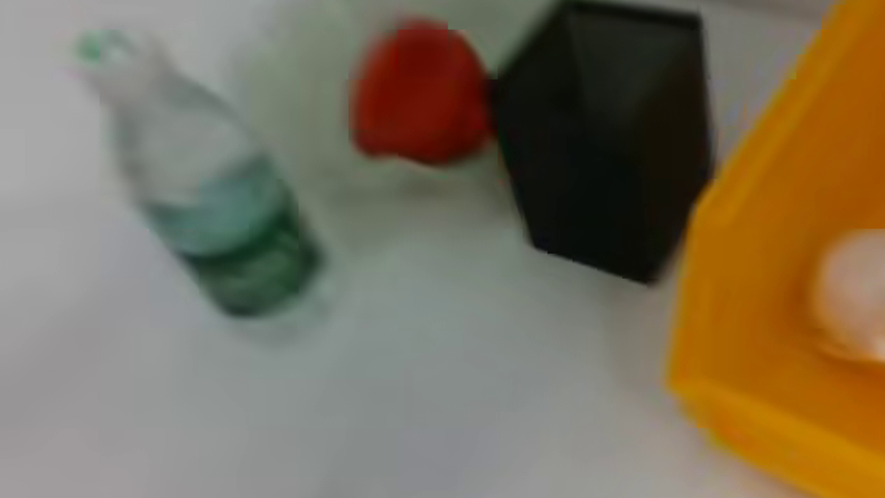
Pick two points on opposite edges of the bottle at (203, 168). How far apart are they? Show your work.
Physical size: about 5.5 cm
Edge pixels: (147, 213), (248, 133)
Size in pixels = sqrt((248 - 147)^2 + (213 - 133)^2) = 129 px
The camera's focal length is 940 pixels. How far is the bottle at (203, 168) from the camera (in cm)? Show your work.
Distance from the camera = focal length * physical size / size in pixels = 940 * 5.5 / 129 = 40.1 cm
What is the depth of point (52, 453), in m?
0.467
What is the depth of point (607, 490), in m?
0.382
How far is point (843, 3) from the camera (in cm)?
37.8
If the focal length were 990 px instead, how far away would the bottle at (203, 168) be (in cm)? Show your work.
Distance from the camera = focal length * physical size / size in pixels = 990 * 5.5 / 129 = 42.2 cm
